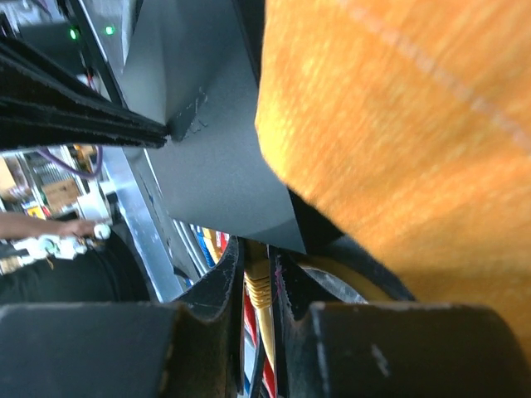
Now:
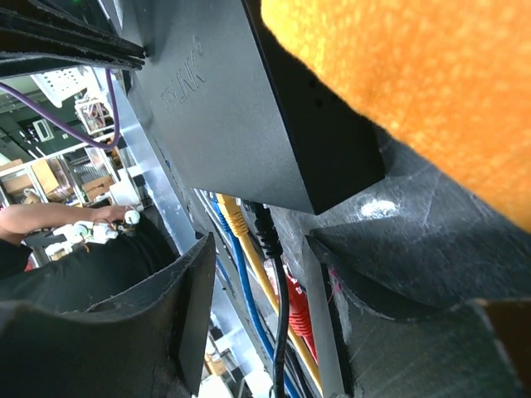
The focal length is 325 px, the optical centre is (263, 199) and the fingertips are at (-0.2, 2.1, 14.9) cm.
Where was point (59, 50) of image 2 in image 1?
[90, 138]
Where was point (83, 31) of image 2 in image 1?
[115, 119]
